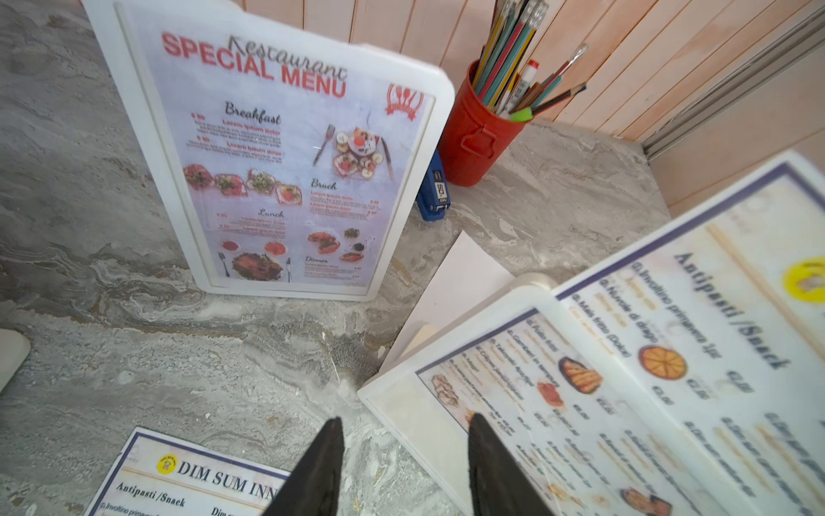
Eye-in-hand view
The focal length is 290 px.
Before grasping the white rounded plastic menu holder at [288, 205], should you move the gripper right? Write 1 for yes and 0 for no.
0
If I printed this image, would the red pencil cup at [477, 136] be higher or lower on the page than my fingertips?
The red pencil cup at [477, 136] is higher in the image.
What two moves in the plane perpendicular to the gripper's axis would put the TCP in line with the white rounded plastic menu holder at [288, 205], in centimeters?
You'd move 8.2 cm to the left and 3.0 cm up.
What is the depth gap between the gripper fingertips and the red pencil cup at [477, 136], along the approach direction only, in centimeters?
30.5 cm along the approach axis.
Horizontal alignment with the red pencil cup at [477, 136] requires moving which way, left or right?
Right.
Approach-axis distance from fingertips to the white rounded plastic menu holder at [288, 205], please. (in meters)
That'd be 0.137 m.
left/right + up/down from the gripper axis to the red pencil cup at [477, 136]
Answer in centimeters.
In the gripper's own frame, pointing the fingers straight at the red pencil cup at [477, 136] calls for a shift of 8.5 cm to the right and 5.9 cm up.
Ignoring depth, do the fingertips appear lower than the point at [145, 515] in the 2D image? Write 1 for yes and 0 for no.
0.
